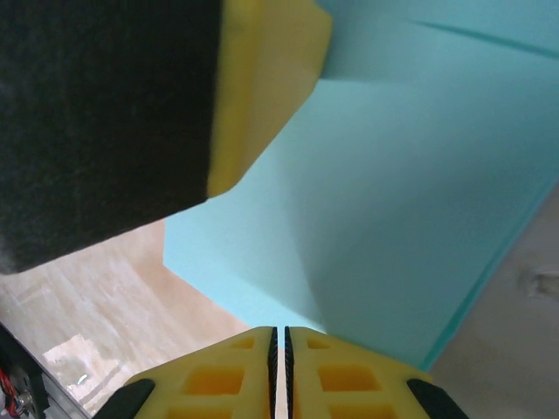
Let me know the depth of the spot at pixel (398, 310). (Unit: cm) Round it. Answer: Approximately 8 centimeters
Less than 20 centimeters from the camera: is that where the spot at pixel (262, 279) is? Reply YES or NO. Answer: YES
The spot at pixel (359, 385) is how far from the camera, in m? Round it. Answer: Approximately 0.07 meters
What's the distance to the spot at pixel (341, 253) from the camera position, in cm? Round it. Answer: Approximately 9 centimeters
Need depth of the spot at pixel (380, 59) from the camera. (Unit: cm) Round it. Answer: Approximately 7 centimeters
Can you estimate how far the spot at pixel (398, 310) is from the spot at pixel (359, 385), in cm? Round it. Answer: Approximately 2 centimeters
